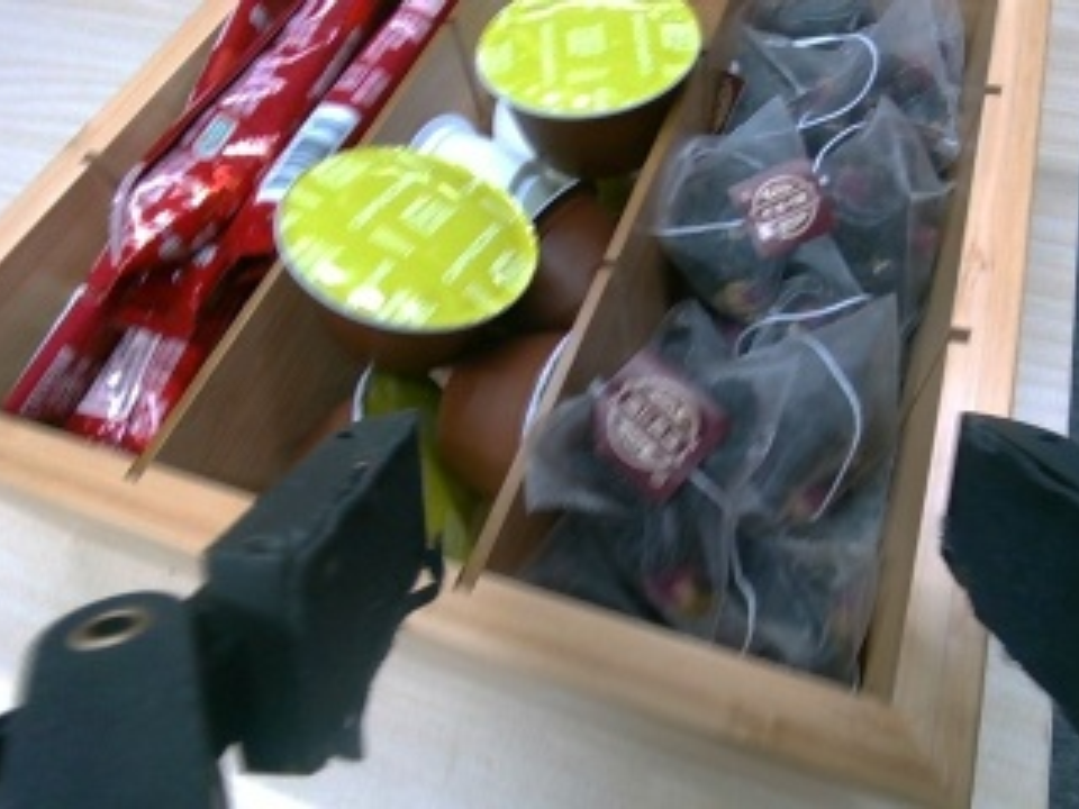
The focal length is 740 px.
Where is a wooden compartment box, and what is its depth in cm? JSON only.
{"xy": [885, 733], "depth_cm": 10.5}
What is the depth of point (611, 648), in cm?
11.4
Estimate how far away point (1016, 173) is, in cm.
15.5
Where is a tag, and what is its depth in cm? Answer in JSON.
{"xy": [659, 423], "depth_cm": 14.3}
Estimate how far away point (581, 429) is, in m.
0.143
